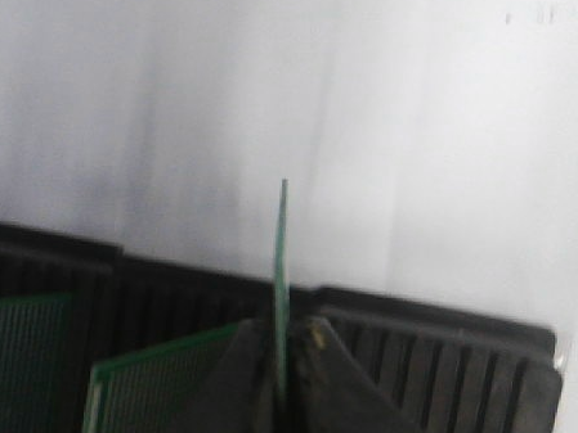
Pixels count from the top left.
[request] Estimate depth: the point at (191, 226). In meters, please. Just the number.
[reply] 0.263
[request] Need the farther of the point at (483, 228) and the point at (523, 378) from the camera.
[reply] point at (483, 228)
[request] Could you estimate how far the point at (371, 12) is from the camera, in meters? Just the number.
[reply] 0.260
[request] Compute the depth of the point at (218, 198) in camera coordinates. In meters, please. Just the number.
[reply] 0.263
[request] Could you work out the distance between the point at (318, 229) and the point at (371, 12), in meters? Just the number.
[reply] 0.092
